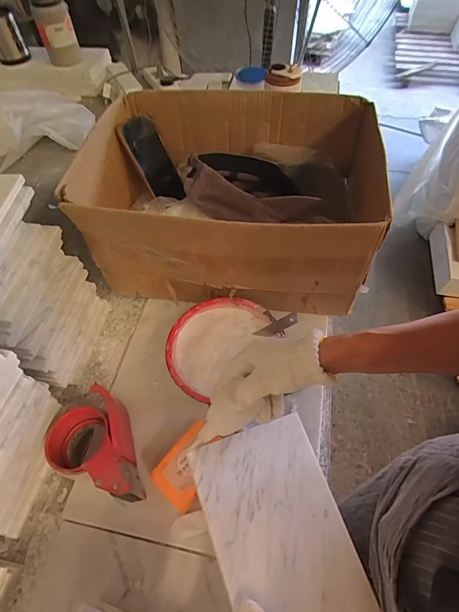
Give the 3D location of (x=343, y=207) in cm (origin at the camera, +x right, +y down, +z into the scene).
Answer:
(18.7, -16.2, 59.0)

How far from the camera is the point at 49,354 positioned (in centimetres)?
49.4

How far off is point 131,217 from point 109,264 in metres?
0.134

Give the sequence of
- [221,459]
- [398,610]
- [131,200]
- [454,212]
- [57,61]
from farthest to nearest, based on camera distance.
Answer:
[454,212], [57,61], [131,200], [221,459], [398,610]

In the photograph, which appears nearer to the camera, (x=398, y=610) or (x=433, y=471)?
(x=398, y=610)

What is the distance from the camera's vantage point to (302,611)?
360 millimetres

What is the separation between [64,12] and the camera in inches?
37.97

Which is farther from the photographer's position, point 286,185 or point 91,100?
point 91,100

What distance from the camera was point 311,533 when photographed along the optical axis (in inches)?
15.77

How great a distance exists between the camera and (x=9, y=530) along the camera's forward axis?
16.62 inches

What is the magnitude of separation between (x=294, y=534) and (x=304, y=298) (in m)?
0.314

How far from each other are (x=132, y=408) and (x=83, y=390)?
3.44 inches

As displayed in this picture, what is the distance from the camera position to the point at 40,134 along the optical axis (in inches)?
33.80

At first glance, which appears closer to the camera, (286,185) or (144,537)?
(144,537)

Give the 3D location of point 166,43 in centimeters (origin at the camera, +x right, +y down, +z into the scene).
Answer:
(-36.4, -150.8, 205.8)

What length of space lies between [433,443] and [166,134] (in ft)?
2.177

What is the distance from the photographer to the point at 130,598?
0.394m

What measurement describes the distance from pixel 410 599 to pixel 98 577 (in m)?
0.322

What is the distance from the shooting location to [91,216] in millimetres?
473

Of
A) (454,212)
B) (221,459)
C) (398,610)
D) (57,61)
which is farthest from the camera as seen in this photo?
(454,212)

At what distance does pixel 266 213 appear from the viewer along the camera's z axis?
1.943 feet

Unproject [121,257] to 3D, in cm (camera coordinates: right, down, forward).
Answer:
(-16.3, -7.3, 54.1)

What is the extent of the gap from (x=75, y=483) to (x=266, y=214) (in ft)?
1.566
